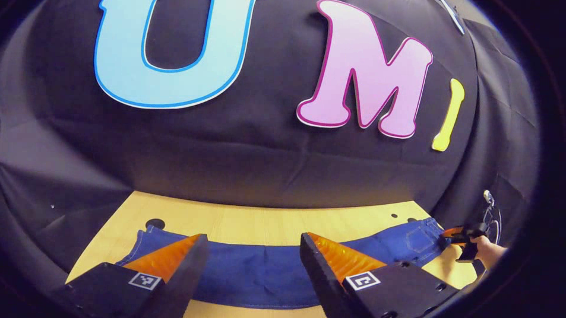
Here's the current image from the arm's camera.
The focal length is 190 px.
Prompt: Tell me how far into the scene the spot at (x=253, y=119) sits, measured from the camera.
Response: 35.2 cm

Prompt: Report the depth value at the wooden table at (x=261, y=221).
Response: 50.4 cm

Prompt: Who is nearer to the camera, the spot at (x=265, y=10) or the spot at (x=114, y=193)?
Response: the spot at (x=265, y=10)

